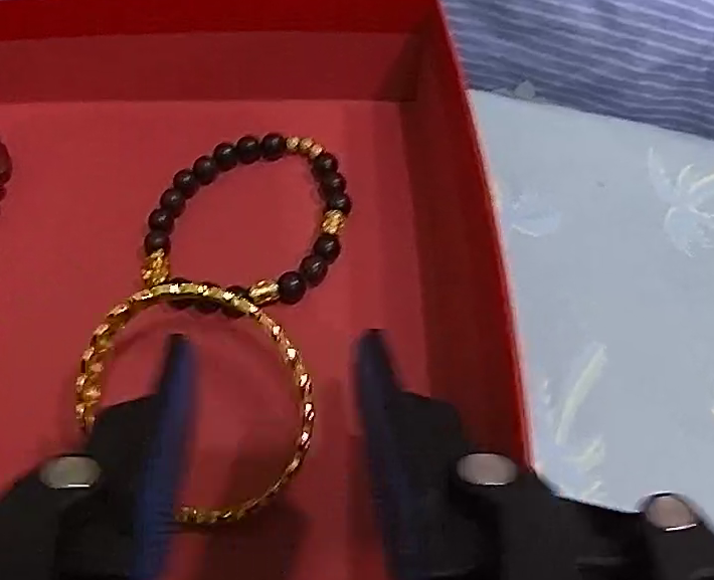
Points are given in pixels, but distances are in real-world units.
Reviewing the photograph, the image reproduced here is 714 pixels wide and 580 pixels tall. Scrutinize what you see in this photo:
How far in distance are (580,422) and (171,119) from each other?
0.530ft

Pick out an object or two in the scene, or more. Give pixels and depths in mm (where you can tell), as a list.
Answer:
- gold bangle [302,394]
- tray [122,4]: 171 mm
- black bracelet [160,217]

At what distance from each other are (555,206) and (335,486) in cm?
11.3

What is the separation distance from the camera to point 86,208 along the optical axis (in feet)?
0.595

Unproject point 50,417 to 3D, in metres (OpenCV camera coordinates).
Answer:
(-0.079, 0.036, 0.148)

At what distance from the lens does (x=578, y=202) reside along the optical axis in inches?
7.80

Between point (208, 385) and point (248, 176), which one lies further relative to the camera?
point (248, 176)

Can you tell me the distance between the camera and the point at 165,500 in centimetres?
8.2

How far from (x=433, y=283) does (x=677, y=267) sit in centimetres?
8.6

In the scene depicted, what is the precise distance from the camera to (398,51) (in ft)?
0.635

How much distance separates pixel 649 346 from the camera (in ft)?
0.567

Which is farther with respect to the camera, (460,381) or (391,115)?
(391,115)

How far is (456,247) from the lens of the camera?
16.0cm

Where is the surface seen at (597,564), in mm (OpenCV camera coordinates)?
(33, 37, 73)

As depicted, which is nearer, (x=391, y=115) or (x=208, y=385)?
(x=208, y=385)

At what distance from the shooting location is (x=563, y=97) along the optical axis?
0.835ft

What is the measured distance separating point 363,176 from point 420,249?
0.105 ft

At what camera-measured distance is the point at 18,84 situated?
0.631ft
